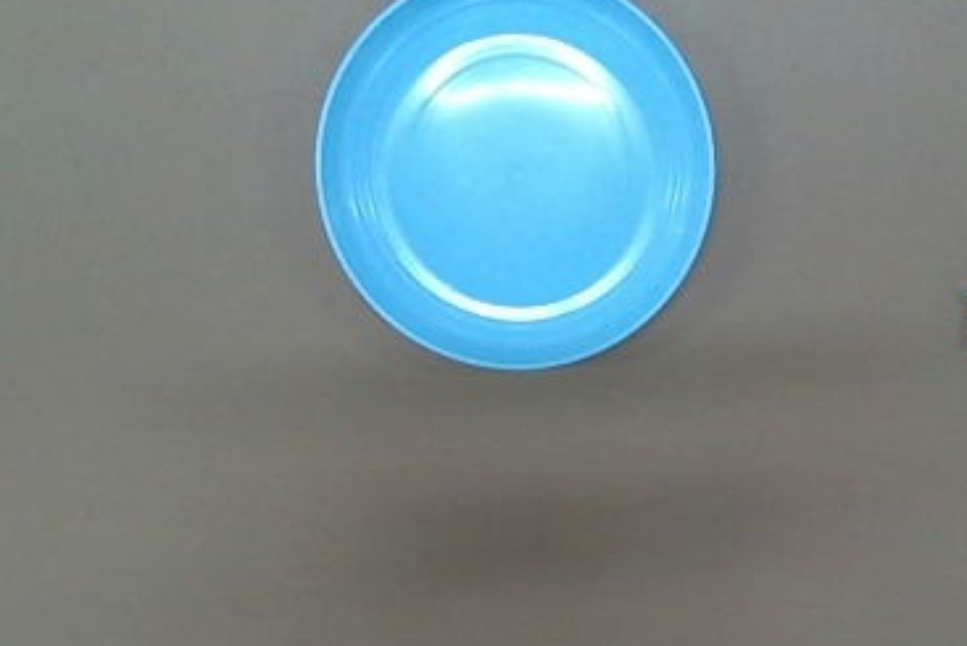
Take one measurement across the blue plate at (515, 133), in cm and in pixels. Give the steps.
Physical size: about 19.6 cm
Edges: (317, 167), (712, 167)
Size in pixels = 712 - 317 = 395 px
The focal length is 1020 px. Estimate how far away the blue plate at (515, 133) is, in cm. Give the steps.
Depth = focal length * physical size / size in pixels = 1020 * 19.6 / 395 = 50.6 cm
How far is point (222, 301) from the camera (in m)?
0.54
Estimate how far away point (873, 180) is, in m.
0.53
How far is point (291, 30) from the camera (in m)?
0.51
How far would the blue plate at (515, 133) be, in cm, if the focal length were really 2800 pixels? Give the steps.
Depth = focal length * physical size / size in pixels = 2800 * 19.6 / 395 = 138.9 cm
